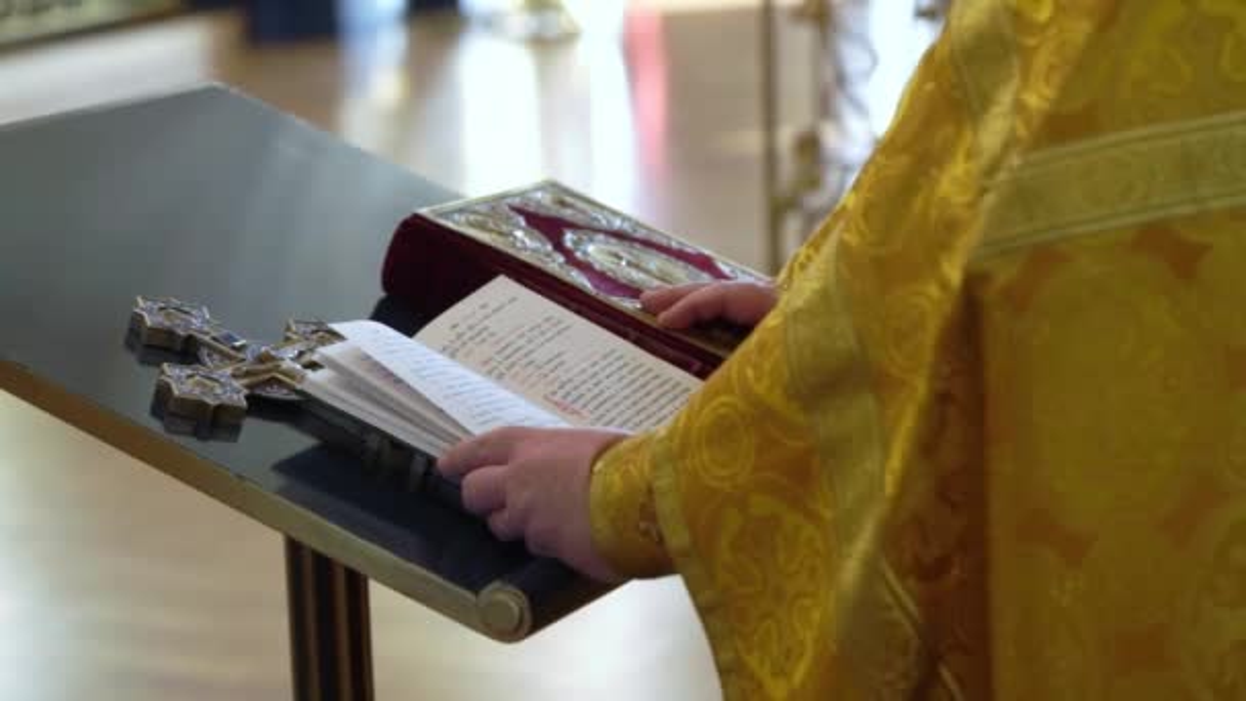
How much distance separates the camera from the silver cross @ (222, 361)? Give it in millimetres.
1927 millimetres
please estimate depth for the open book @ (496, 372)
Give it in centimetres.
192.2 centimetres
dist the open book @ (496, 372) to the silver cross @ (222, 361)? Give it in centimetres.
17.2 centimetres
